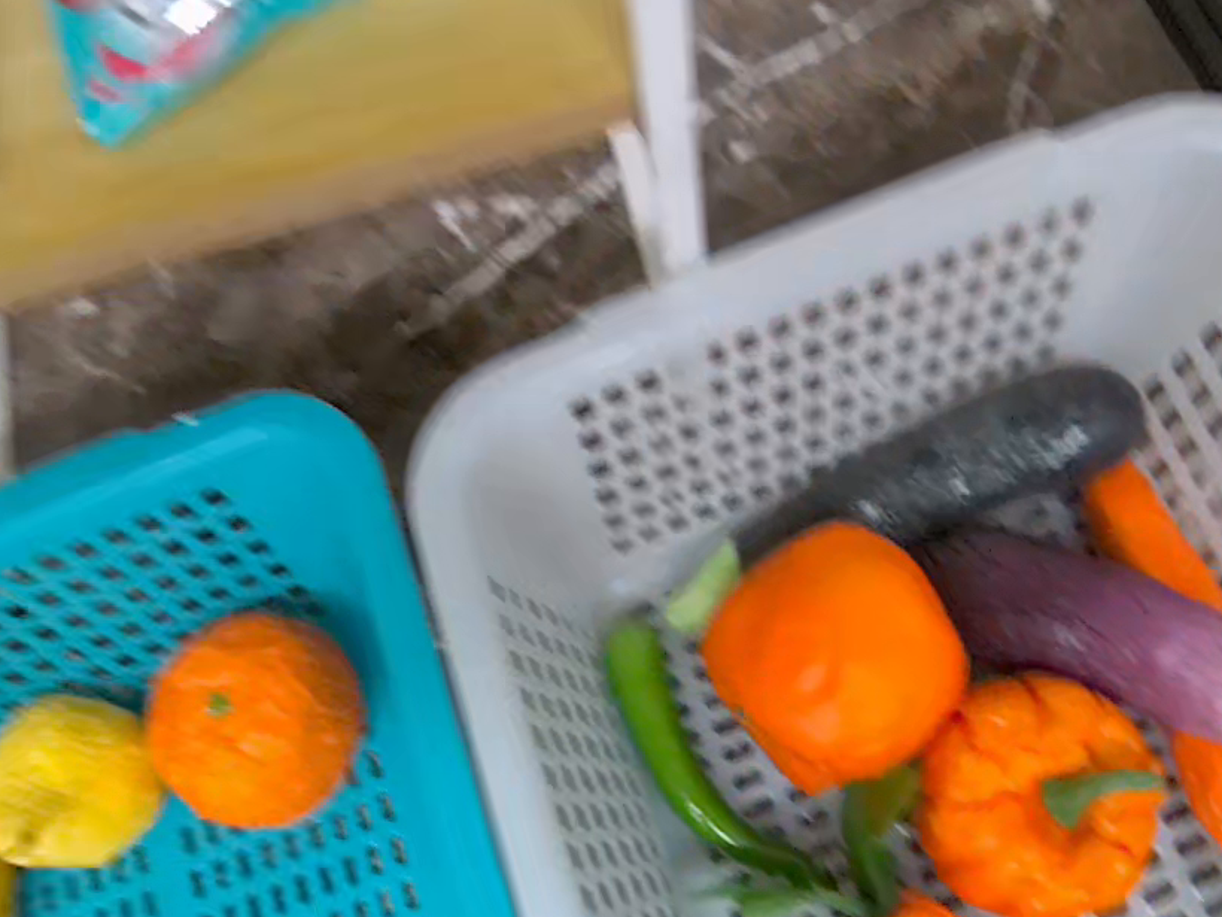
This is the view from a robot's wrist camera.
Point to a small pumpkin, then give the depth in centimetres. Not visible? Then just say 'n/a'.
(1034, 791), 28.3 centimeters
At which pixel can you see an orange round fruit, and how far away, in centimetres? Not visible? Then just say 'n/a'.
(255, 716), 31.3 centimeters
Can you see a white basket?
Yes.
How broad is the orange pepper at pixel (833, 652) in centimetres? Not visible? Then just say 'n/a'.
6.6 centimeters.
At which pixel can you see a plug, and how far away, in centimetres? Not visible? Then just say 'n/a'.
n/a
